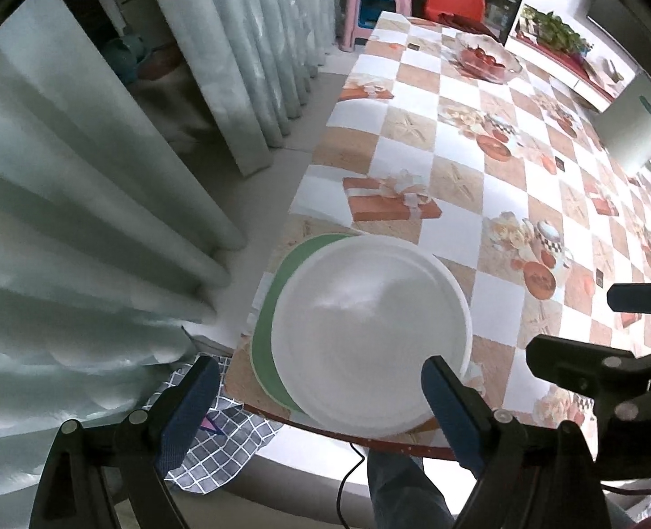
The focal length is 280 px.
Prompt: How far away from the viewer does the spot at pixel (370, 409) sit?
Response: 0.173 m

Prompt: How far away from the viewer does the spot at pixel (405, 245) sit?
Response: 0.197 m

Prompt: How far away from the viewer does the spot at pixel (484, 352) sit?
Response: 0.217 m

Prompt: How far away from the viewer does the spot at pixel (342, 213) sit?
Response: 0.260 m

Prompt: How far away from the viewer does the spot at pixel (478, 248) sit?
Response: 0.246 m

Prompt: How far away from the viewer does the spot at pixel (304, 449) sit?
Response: 0.648 m

